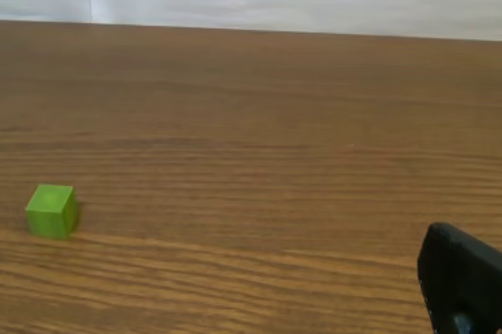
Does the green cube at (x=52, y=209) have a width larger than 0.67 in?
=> yes
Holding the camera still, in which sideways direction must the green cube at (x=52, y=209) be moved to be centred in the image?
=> right
